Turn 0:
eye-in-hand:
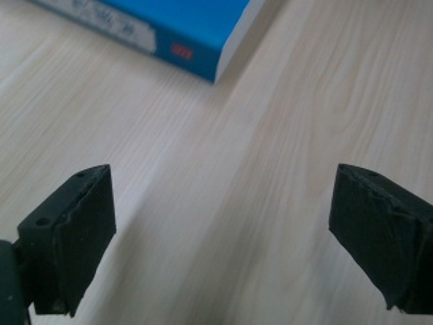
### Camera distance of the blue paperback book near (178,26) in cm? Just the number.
13.5

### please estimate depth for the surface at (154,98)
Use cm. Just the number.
14.7

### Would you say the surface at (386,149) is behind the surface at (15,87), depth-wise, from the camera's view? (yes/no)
yes

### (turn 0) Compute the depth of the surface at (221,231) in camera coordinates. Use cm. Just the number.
12.6

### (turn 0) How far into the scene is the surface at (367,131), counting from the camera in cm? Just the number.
16.1

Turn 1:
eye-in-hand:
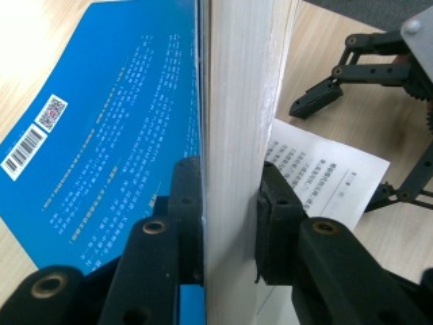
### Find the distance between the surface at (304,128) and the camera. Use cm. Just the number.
26.2

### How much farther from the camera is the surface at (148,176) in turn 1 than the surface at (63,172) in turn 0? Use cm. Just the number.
10.4

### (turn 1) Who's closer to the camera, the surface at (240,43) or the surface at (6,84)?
surface at (240,43)

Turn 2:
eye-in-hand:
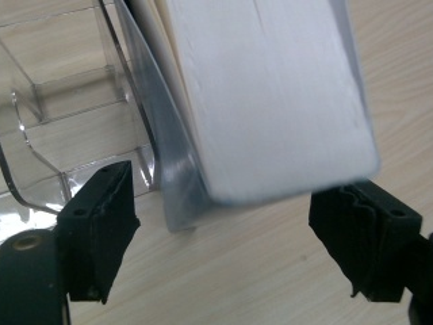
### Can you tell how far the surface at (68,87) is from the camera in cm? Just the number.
28.3

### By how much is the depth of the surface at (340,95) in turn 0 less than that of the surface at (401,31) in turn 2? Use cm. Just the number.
23.9

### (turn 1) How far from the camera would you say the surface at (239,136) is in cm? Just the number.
7.9

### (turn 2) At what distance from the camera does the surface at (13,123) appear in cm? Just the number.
17.9

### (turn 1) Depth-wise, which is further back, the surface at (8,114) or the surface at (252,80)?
surface at (8,114)

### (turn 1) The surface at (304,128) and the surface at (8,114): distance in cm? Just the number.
27.0

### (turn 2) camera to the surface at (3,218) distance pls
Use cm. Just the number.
24.2

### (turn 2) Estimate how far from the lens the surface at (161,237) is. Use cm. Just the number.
27.0

